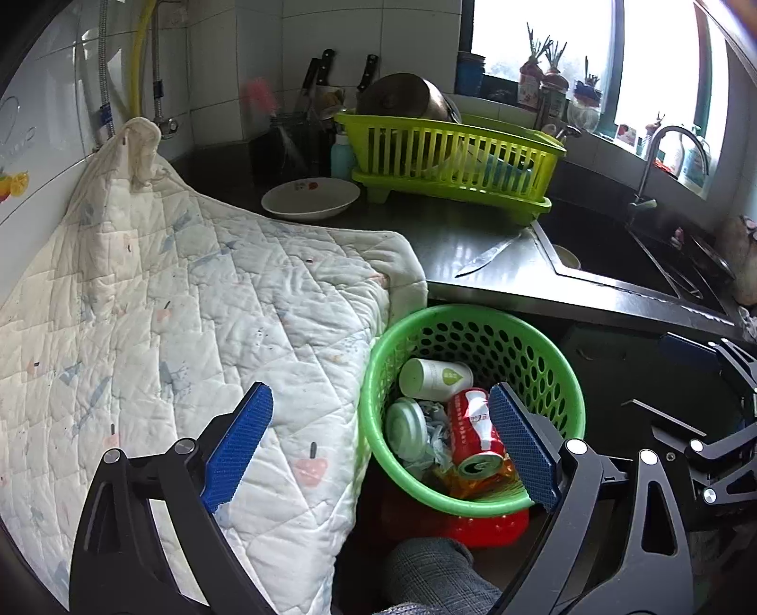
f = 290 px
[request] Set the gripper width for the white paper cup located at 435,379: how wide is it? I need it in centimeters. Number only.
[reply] 5.4
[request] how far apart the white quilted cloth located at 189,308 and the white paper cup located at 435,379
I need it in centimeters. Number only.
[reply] 32.6
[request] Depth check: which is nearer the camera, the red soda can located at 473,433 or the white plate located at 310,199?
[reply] red soda can
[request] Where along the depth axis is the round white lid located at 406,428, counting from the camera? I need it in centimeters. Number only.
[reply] 34.7
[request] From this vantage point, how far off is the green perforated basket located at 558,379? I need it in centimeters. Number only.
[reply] 31.9
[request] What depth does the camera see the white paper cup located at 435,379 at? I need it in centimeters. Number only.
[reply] 36.5
